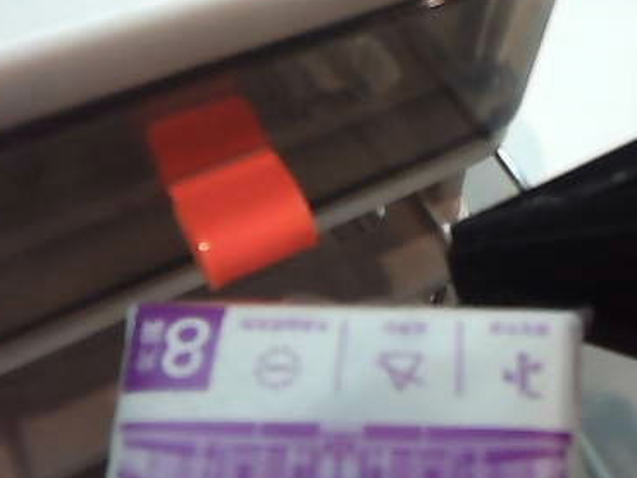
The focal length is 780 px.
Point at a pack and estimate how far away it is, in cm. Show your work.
Pixel: (340, 447)
Edge pixels: (112, 442), (577, 448)
Size in the image = sqrt((577 - 112)^2 + (448 - 442)^2) = 465 px
Actual size: about 4.5 cm
Depth = focal length * actual size / size in the image = 780 * 4.5 / 465 = 7.5 cm
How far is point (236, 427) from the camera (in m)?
0.075
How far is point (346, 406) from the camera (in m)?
0.076
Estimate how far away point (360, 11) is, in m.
0.106
